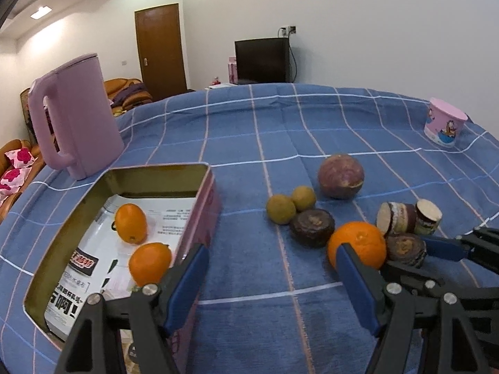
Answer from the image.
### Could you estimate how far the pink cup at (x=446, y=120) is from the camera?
309 millimetres.

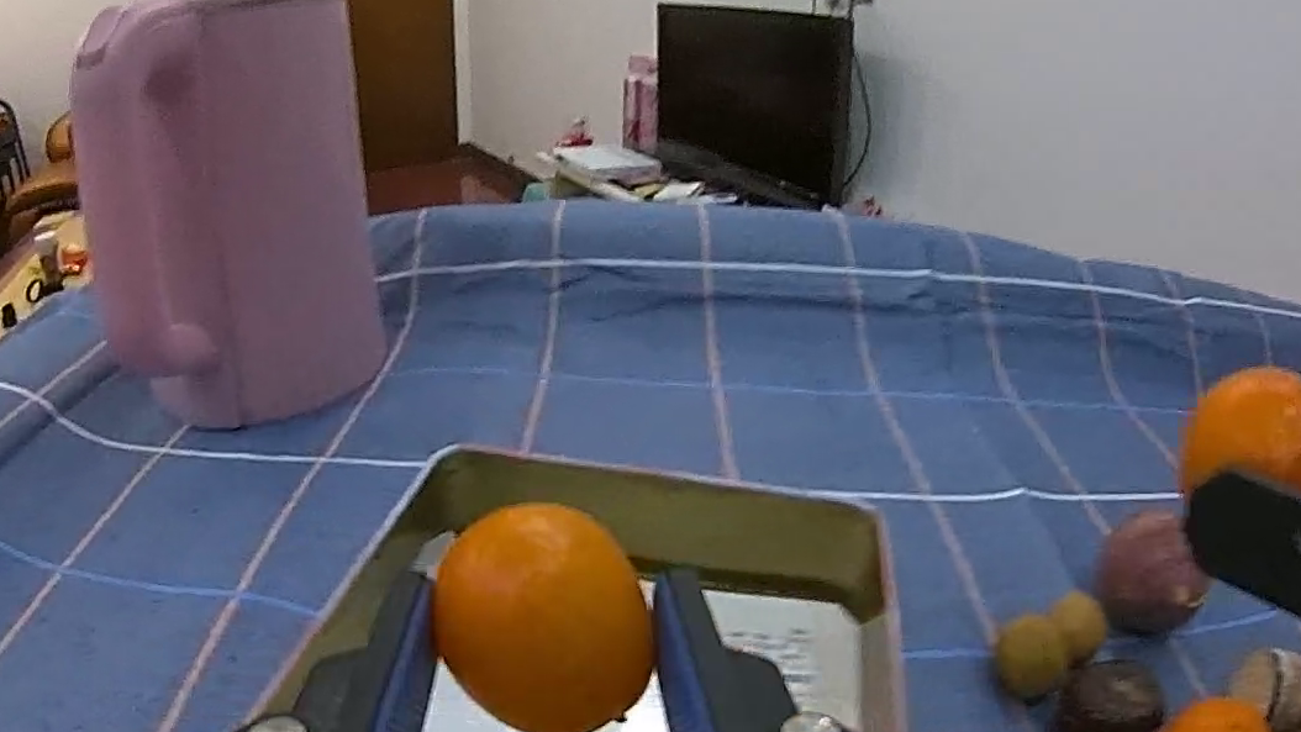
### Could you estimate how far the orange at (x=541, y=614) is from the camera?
106 millimetres.

